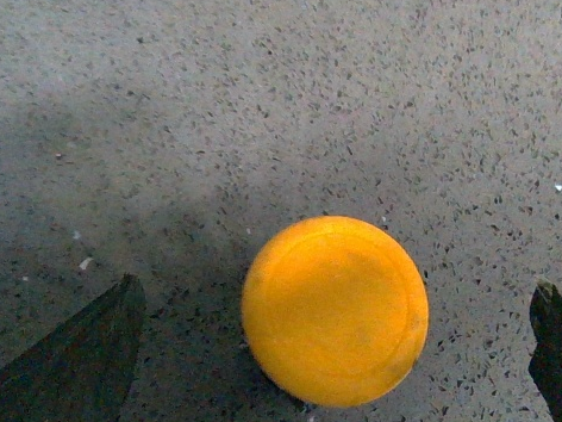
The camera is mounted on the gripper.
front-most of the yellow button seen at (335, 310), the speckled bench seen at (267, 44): The yellow button
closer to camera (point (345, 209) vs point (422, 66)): Point (345, 209)
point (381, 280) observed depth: 93 mm
